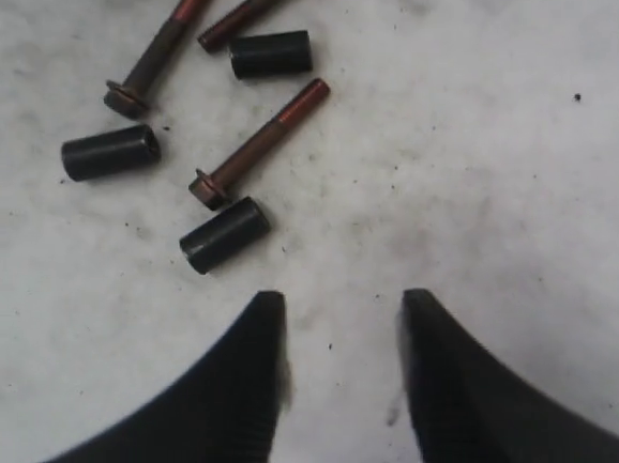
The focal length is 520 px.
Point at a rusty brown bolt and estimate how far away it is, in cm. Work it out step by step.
Pixel: (210, 189)
Edge pixels: (199, 200), (309, 83)
Size in pixels = sqrt((309 - 199)^2 + (200 - 83)^2) = 161 px
Real size: about 7.0 cm
Depth = focal length * real size / size in pixels = 520 * 7.0 / 161 = 22.6 cm
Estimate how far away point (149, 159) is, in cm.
21.9
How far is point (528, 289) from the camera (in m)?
0.23
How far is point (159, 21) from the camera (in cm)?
24.0
